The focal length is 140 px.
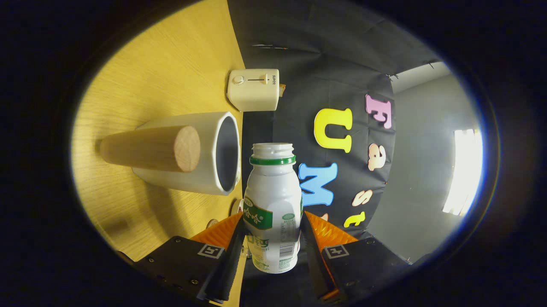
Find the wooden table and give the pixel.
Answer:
(171, 64)

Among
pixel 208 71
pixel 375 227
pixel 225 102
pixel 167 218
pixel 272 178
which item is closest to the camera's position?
pixel 272 178

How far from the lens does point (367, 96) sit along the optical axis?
3.349 feet

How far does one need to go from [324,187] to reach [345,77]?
1155 millimetres

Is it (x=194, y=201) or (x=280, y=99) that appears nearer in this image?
(x=194, y=201)

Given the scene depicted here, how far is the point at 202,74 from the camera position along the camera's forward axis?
24.1cm

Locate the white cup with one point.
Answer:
[205, 153]

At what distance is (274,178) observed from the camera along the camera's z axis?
10.5cm

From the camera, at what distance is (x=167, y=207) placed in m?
0.15

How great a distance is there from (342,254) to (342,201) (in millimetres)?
1173

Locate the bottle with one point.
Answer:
(272, 205)

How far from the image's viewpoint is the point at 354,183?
105.0cm

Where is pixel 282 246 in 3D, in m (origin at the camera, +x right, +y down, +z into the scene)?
(0.005, 0.095, 0.108)

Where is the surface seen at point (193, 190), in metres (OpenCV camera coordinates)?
(-0.071, 0.031, 0.102)

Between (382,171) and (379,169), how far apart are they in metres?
0.06

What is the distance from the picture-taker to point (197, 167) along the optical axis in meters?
0.09

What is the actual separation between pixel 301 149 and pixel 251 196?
2.895ft

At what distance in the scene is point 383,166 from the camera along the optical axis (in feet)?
3.61

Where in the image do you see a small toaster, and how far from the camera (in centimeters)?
(254, 90), 46.1 centimeters

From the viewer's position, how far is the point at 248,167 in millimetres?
907

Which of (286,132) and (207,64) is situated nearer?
(207,64)
